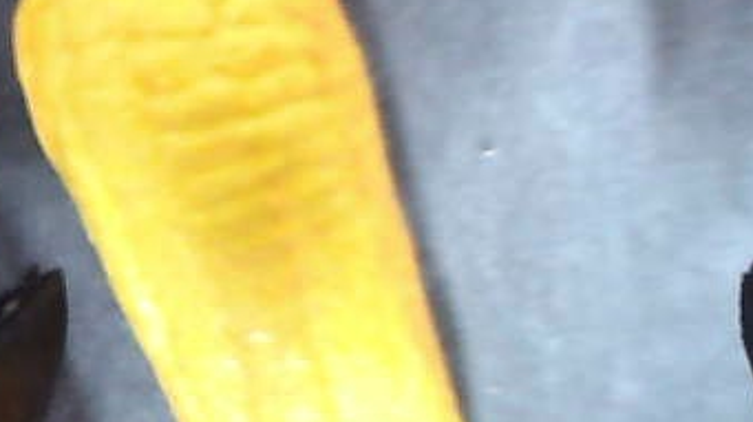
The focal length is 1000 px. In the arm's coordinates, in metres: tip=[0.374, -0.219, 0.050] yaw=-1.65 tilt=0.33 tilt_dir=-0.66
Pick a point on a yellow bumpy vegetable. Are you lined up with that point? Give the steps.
Yellow bumpy vegetable: pixel (202, 104)
Spot straight below the gripper: (407, 299)
Offset right in the picture ≈ -0.026 m
Offset up in the picture ≈ 0.027 m
Picture right, in the arm's axes = (cos(yaw), sin(yaw)) = (cos(-1.65), sin(-1.65)) = (-0.079, -0.997)
Picture up, in the arm's axes = (-sin(yaw), cos(yaw)) = (0.997, -0.079)
Move = offset right · picture right + offset up · picture up = -0.026 · (-0.079, -0.997) + 0.027 · (0.997, -0.079) = (0.029, 0.024) m
Target = tip + move = (0.374, -0.219) + (0.029, 0.024) = (0.403, -0.195) m
Distance to move = √(0.029² + 0.024²) = 0.038 m
Lined up (within 0.02 m)? 0.038 ≥ 0.02, so no
